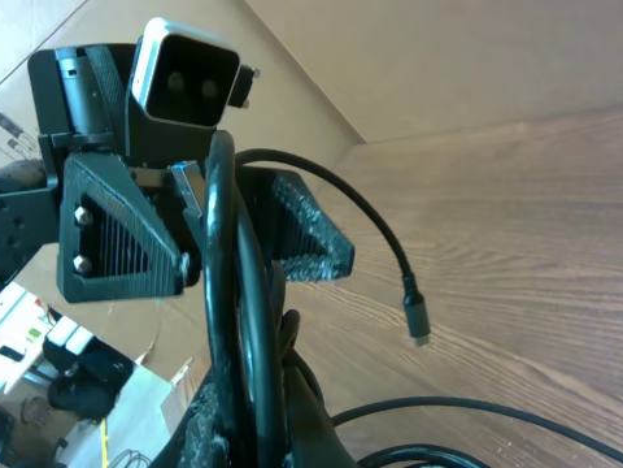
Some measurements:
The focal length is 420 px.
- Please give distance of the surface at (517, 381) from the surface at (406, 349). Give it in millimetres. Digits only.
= 148
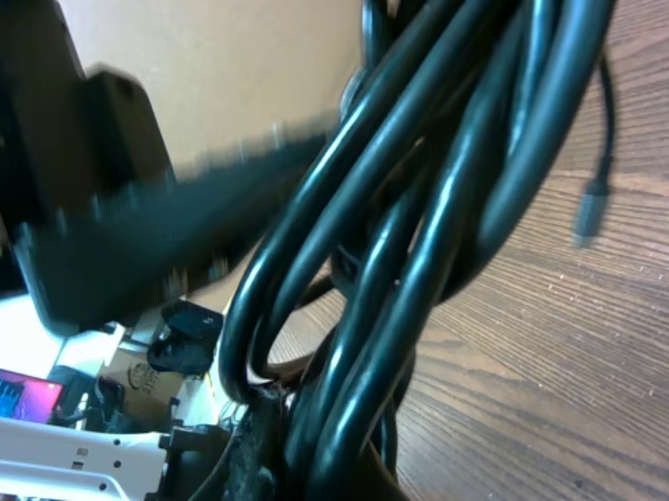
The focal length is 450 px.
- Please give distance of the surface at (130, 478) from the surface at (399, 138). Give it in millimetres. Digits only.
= 404
